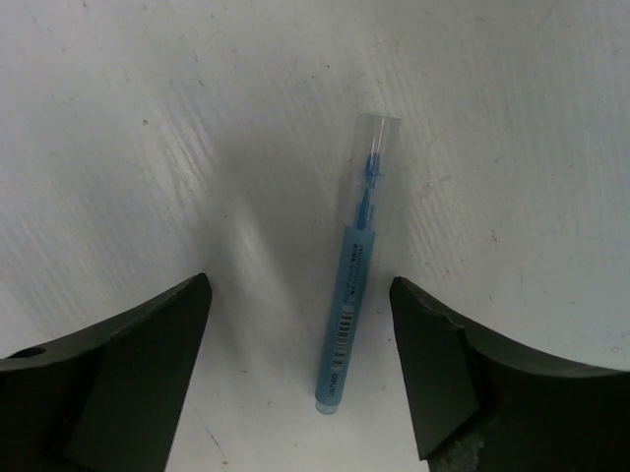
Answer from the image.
estimated depth of point [279, 412] = 17.1 centimeters
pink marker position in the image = no pink marker in view
true distance point [401, 65] to point [195, 443] = 18.1 centimeters
